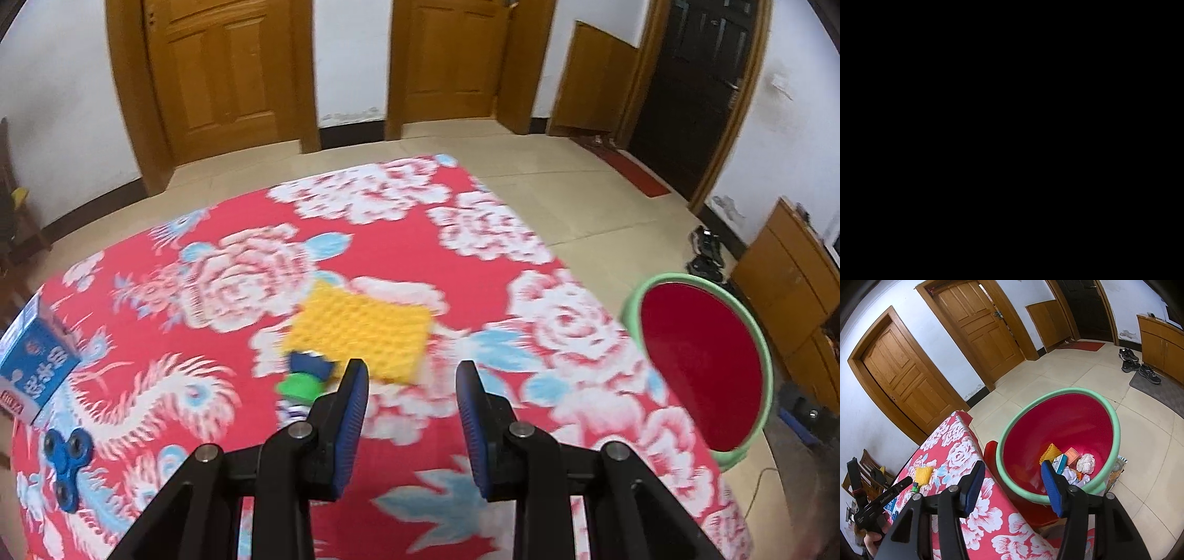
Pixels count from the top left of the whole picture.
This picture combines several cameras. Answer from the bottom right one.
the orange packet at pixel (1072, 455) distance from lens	15.1 in
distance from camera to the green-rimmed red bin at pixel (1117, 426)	6.1 in
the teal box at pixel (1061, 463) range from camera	14.0 in
